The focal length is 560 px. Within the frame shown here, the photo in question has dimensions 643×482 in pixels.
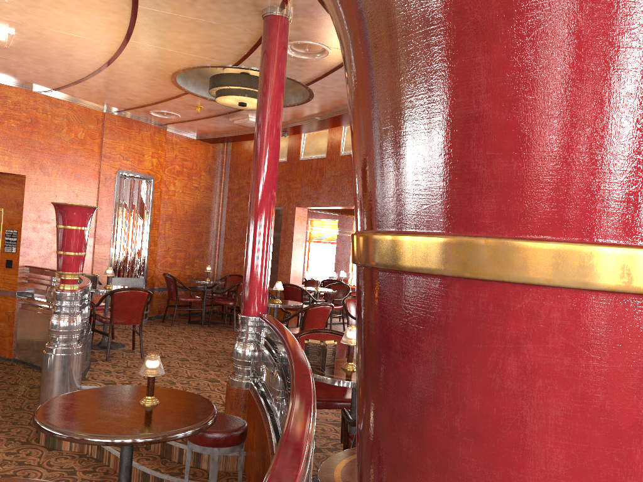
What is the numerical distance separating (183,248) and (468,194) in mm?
9858

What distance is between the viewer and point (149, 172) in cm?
891

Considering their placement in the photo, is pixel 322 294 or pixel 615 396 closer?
pixel 615 396

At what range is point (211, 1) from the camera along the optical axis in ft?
13.8

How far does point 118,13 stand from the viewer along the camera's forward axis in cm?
458

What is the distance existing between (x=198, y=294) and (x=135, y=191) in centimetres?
229

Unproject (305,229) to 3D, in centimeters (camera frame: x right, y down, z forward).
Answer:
(-27, -33, 944)

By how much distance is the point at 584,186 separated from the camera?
0.83ft

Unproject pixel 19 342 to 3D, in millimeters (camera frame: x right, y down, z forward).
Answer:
(-3925, 1219, 7243)

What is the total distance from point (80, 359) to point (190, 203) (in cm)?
526

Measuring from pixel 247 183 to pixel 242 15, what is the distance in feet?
19.2

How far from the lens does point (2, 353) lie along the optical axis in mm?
7325

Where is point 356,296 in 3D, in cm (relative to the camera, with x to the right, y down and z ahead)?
(2, 3, 38)

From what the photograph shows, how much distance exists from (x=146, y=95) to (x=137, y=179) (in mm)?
2056

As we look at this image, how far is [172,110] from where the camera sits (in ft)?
26.1

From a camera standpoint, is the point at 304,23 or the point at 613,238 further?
the point at 304,23

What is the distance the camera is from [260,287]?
424 cm

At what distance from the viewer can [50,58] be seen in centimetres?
597

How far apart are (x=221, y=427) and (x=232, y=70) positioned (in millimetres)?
4552

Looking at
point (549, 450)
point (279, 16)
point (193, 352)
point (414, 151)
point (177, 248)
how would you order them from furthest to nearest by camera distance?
point (177, 248) → point (193, 352) → point (279, 16) → point (414, 151) → point (549, 450)

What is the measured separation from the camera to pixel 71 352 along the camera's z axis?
486 cm

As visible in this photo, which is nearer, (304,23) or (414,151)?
(414,151)

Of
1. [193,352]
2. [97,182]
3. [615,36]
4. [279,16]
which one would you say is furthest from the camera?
[97,182]
